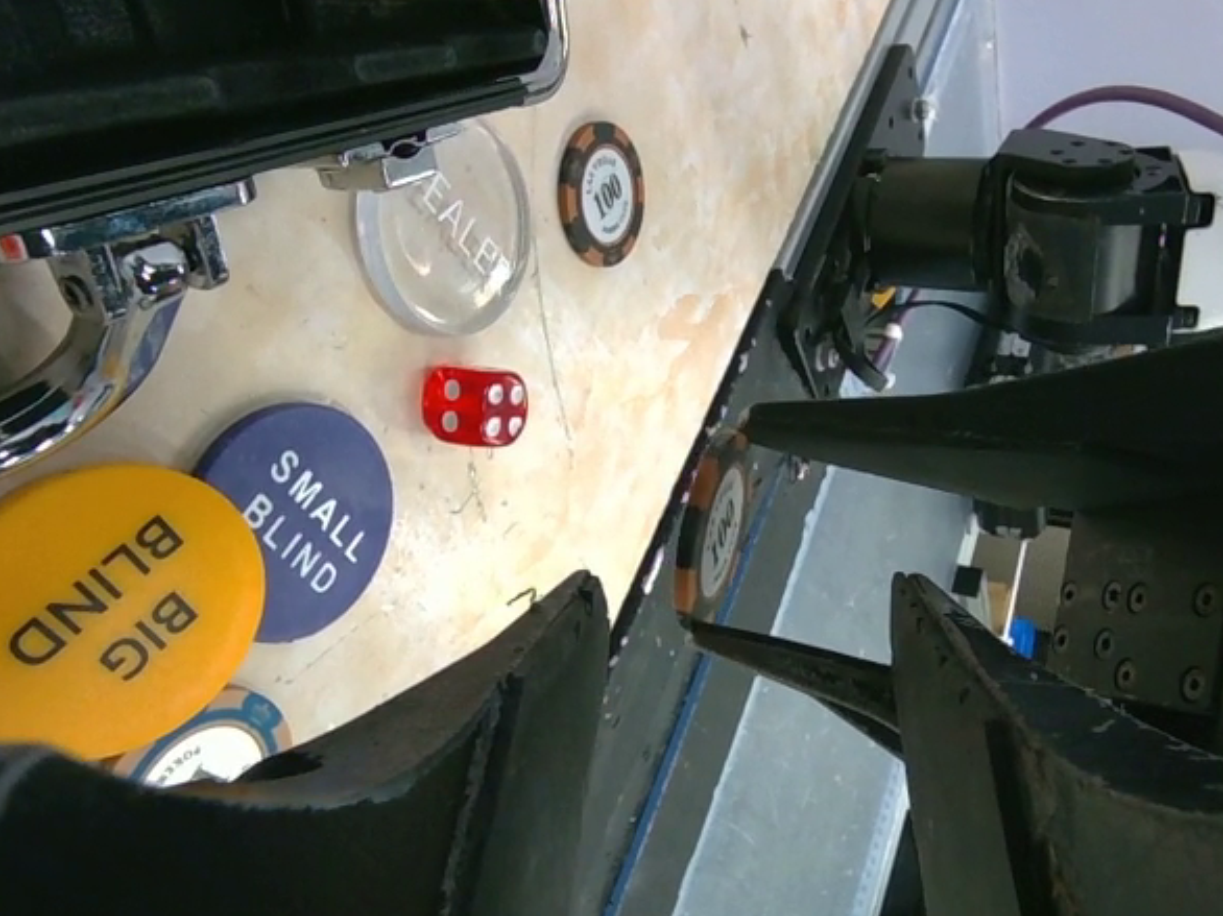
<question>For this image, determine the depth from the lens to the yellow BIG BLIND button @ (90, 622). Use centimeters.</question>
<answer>The yellow BIG BLIND button @ (90, 622) sits about 14.2 centimeters away.</answer>
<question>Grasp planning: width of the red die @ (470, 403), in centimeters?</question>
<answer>Roughly 2.3 centimeters.</answer>
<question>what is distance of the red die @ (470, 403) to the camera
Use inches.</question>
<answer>Roughly 8.0 inches.</answer>
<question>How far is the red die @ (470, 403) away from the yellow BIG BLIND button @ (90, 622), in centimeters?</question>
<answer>approx 8.5 centimeters</answer>
